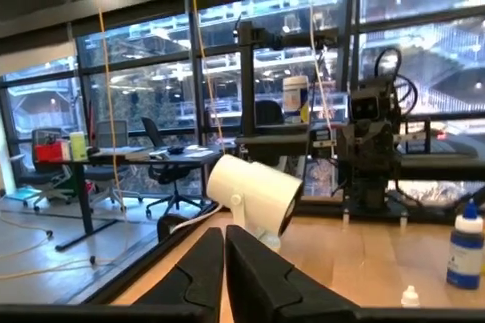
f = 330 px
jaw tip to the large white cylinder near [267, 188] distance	445 millimetres.
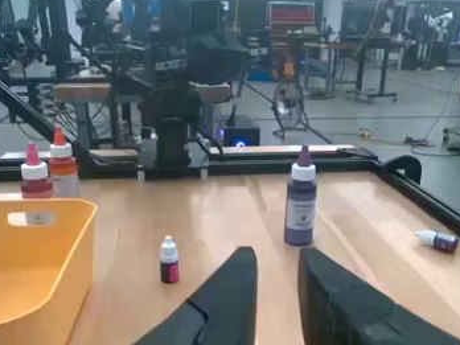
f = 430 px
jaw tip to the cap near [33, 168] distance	447 millimetres.
